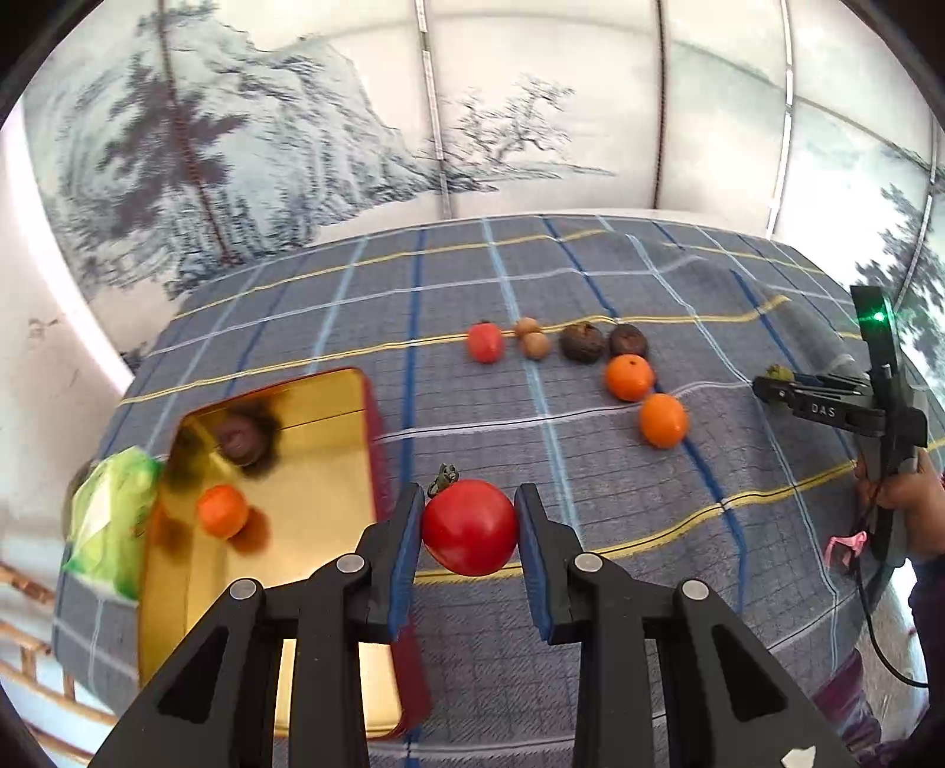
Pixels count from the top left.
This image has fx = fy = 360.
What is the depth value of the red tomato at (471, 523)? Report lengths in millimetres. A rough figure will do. The camera sees the red tomato at (471, 523) at a depth of 97mm.
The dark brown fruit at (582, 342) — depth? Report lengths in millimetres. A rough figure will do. The distance from the camera to the dark brown fruit at (582, 342) is 291mm.
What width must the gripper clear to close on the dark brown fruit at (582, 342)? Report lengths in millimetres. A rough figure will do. The dark brown fruit at (582, 342) is approximately 39mm in width.
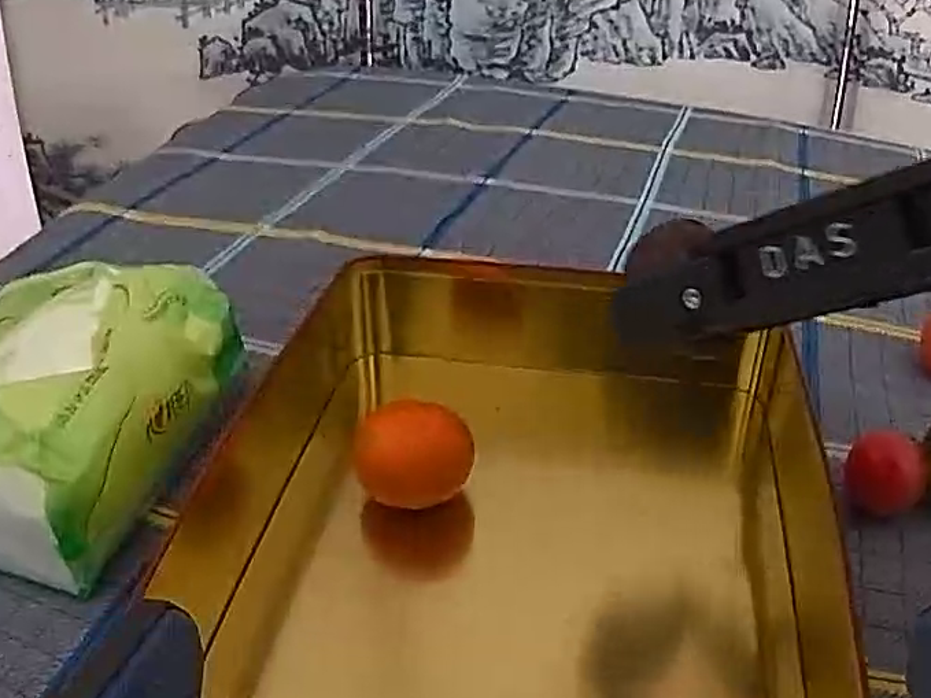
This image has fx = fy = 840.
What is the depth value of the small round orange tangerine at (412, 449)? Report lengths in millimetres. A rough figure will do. The camera sees the small round orange tangerine at (412, 449) at a depth of 263mm.
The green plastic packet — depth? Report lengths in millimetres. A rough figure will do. The distance from the camera to the green plastic packet is 240mm.
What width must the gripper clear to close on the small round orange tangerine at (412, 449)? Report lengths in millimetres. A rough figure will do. The small round orange tangerine at (412, 449) is approximately 39mm in width.
